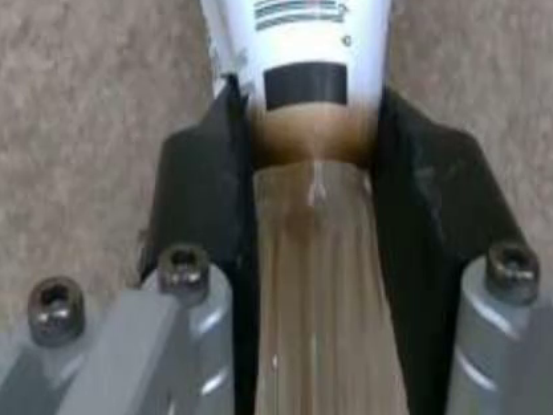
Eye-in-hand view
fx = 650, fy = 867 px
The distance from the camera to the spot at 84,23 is 16 centimetres.
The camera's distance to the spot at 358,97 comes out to 12 centimetres.
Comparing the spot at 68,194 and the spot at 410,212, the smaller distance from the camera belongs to the spot at 410,212.
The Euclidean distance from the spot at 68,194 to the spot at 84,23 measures 3 centimetres.
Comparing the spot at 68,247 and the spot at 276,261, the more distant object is the spot at 68,247.
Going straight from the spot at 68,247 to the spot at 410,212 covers 9 centimetres.
